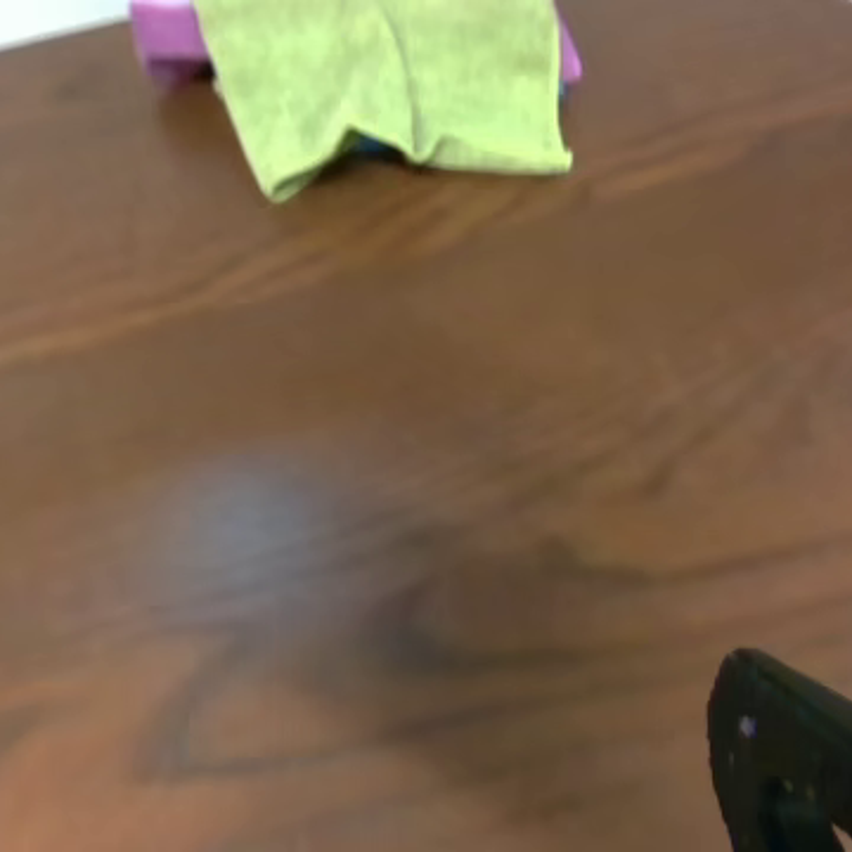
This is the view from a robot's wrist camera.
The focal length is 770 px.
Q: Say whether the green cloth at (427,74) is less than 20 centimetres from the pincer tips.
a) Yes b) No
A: b
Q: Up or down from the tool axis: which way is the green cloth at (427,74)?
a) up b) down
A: a
